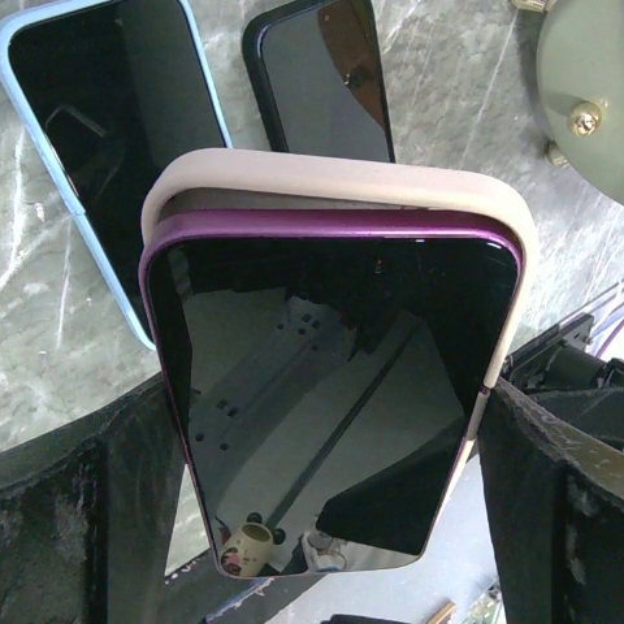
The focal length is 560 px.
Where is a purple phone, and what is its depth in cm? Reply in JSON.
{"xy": [329, 311], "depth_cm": 10.6}
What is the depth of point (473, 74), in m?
0.379
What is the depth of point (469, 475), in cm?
65.7
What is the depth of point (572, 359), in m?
0.641
